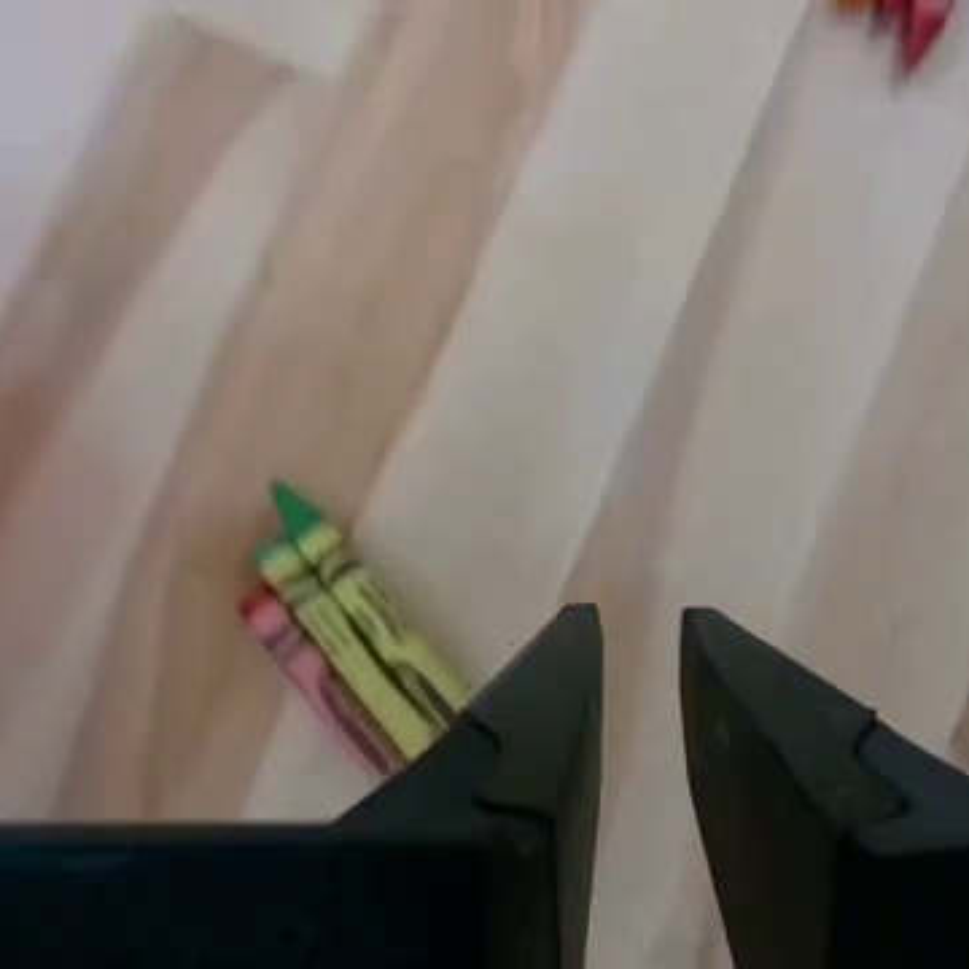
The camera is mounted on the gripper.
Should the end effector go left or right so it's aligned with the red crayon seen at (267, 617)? left
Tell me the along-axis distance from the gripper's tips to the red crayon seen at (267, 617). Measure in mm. 60
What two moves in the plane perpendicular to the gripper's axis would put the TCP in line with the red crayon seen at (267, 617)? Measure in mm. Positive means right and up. [-70, -29]
